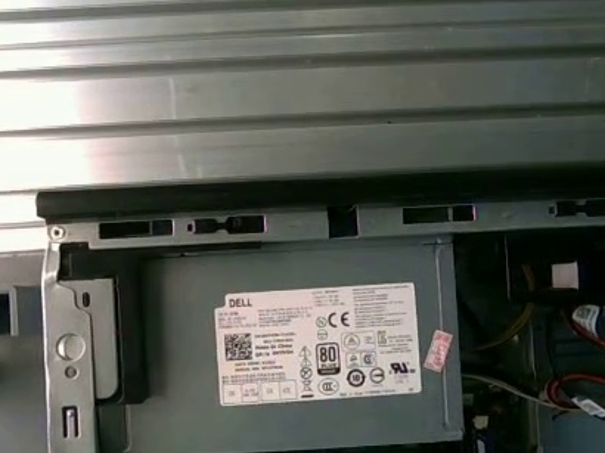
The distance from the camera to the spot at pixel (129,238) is 208 mm.
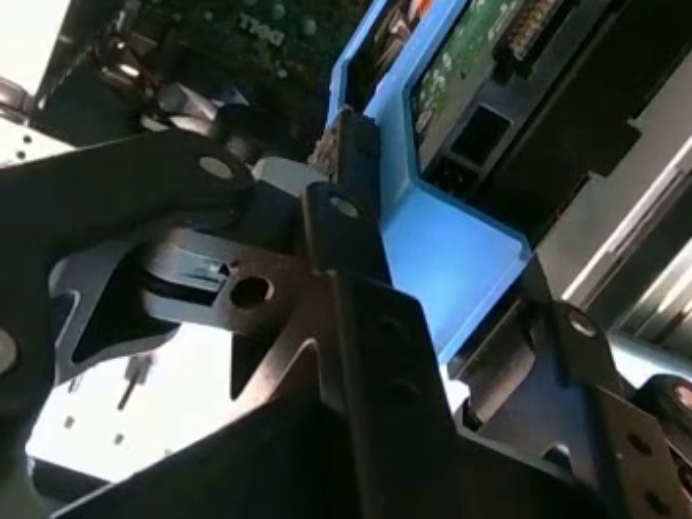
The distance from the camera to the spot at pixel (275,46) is 430 mm.
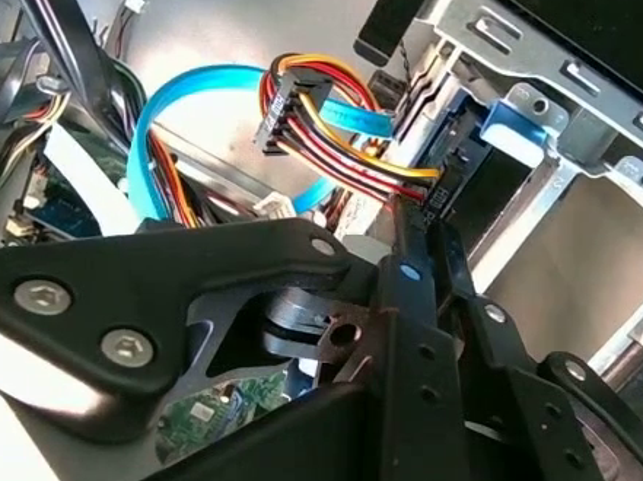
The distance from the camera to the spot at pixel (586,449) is 83 mm.
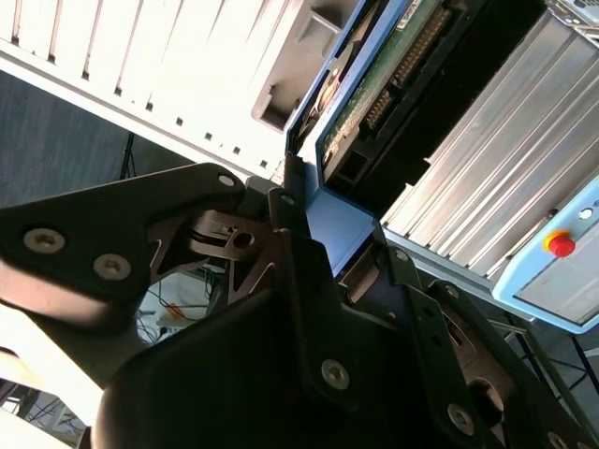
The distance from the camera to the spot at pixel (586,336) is 1793 mm.
